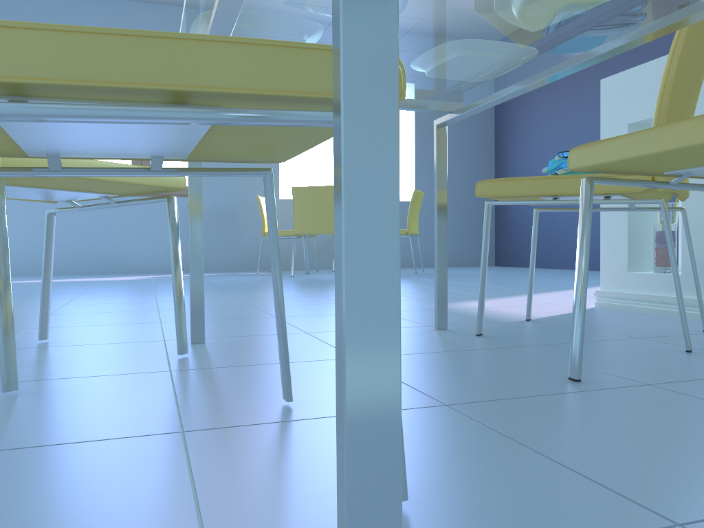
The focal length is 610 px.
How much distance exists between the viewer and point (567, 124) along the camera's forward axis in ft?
18.5

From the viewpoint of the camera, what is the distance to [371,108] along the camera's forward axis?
31 cm

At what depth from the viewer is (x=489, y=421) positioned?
2.50ft

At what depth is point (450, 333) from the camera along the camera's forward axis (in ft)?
5.09

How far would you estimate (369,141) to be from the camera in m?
0.31

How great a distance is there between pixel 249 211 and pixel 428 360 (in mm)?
4981

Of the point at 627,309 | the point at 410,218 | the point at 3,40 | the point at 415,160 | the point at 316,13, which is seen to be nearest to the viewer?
the point at 3,40

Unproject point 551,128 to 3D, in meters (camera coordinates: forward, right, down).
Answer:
(5.88, 1.92, -1.31)

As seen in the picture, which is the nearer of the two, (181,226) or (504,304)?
(504,304)

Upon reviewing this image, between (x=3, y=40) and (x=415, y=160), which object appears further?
(x=415, y=160)

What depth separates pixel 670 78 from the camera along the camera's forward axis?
125cm

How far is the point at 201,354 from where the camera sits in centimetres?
127

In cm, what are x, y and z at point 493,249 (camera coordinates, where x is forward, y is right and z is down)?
(686, 160, -16)

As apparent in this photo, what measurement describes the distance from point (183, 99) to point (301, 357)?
2.68 feet

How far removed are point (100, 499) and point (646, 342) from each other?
1225mm

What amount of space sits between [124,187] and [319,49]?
791 mm

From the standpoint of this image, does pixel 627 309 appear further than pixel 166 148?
Yes

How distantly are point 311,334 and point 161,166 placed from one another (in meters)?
0.85

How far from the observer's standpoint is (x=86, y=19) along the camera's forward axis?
5470 millimetres

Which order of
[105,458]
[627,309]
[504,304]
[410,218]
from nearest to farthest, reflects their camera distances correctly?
[105,458] → [627,309] → [504,304] → [410,218]

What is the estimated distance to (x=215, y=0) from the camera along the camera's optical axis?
2.89 ft

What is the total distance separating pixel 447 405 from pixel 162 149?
50 centimetres

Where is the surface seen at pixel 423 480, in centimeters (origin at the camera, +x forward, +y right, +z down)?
(57, 7, 20)
